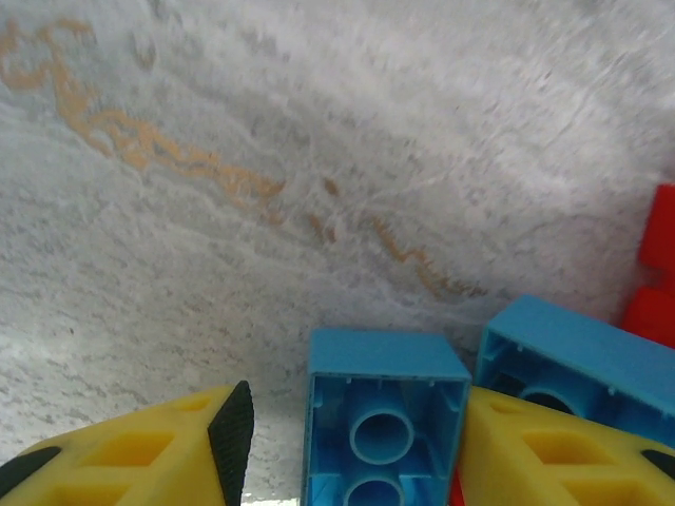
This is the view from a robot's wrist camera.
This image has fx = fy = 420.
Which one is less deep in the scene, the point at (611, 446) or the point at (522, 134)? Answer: the point at (611, 446)
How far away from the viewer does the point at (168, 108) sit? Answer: 8.7 cm
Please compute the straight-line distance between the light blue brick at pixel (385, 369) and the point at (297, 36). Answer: 7.0 cm
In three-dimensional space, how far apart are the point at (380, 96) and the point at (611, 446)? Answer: 7.6 cm
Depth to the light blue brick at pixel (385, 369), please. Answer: 8.1 cm
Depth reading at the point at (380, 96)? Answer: 8.9 cm
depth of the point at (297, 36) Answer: 8.5 cm
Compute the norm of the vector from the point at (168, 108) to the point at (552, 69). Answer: 8.3 cm
